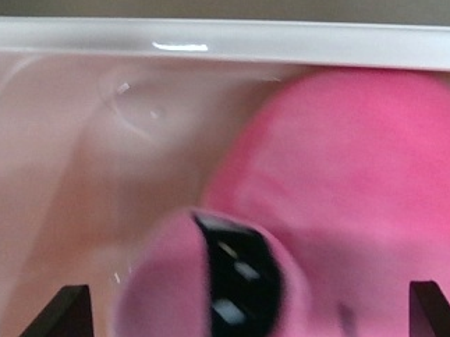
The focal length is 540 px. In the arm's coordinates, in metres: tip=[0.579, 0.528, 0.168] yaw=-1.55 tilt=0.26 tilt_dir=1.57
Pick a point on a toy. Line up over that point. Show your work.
Toy: at (365, 185)
Where the gripper would land: (261, 279)
Gap right in the image ≈ 0.028 m
Gap up in the image ≈ 0.020 m
Image right, in the arm's axes = (cos(yaw), sin(yaw)) = (cos(-1.55), sin(-1.55)) = (0.021, -1.000)
Image up, in the arm's axes = (-sin(yaw), cos(yaw)) = (1.000, 0.021)
Move = gap right · image right + gap up · image up = 0.028 · (0.021, -1.000) + 0.020 · (1.000, 0.021) = (0.021, -0.028) m
Goal = tip + move = (0.579, 0.528) + (0.021, -0.028) = (0.600, 0.500) m
Length of the move = √(0.021² + (-0.028)²) = 0.035 m
Lined up before moving (within 0.02 m)? 0.035 ≥ 0.02, so no
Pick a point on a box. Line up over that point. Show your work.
Box: at (35, 142)
Where the gripper would land: (261, 279)
Gap right in the image ≈ -0.161 m
Gap up in the image ≈ 0.021 m
Image right, in the arm's axes = (cos(yaw), sin(yaw)) = (cos(-1.55), sin(-1.55)) = (0.021, -1.000)
Image up, in the arm's axes = (-sin(yaw), cos(yaw)) = (1.000, 0.021)
Move = gap right · image right + gap up · image up = -0.161 · (0.021, -1.000) + 0.021 · (1.000, 0.021) = (0.018, 0.161) m
Goal = tip + move = (0.579, 0.528) + (0.018, 0.161) = (0.597, 0.689) m
Length of the move = √(0.018² + 0.161²) = 0.162 m
Lined up before moving (within 0.02 m)? 0.162 ≥ 0.02, so no
